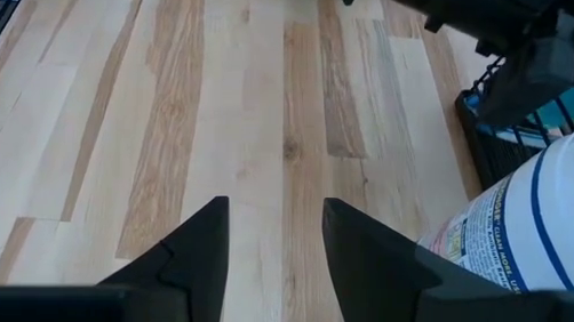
* **the tub at (532, 232) from fingertips, gripper axes:** right by 10.0 centimeters, then down by 2.3 centimeters, then forward by 2.4 centimeters
